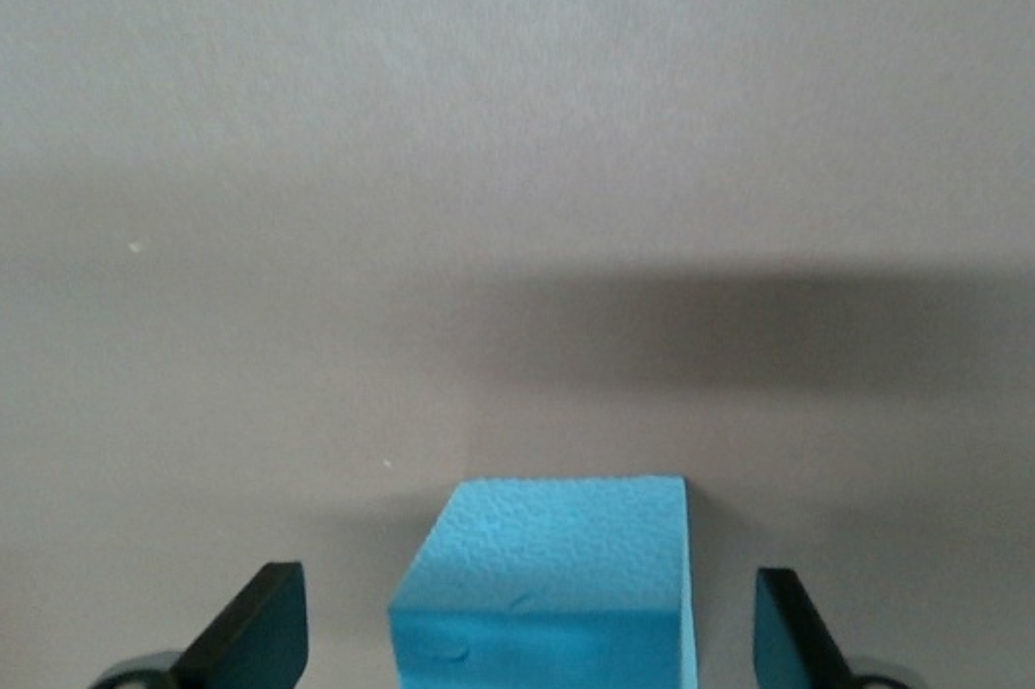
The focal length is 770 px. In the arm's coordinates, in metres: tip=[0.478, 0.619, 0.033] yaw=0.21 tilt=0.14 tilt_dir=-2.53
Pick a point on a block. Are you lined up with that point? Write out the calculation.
Block: pixel (546, 648)
Spot straight below the gripper: (537, 585)
Error right in the image ≈ 0.005 m
Error up in the image ≈ -0.004 m
Image right, in the arm's axes = (cos(yaw), sin(yaw)) = (cos(0.21), sin(0.21)) = (0.978, 0.208)
Image up, in the arm's axes = (-sin(yaw), cos(yaw)) = (-0.208, 0.978)
Move = error right * image right + error up * image up = 0.005 * (0.978, 0.208) + (-0.004) * (-0.208, 0.978) = (0.006, -0.003) m
Target = tip + move = (0.478, 0.619) + (0.006, -0.003) = (0.484, 0.616) m
Length of the move = sqrt(0.006^2 + (-0.003)^2) = 0.007 m
Lined up (within 0.02 m)? 0.007 < 0.02, so yes
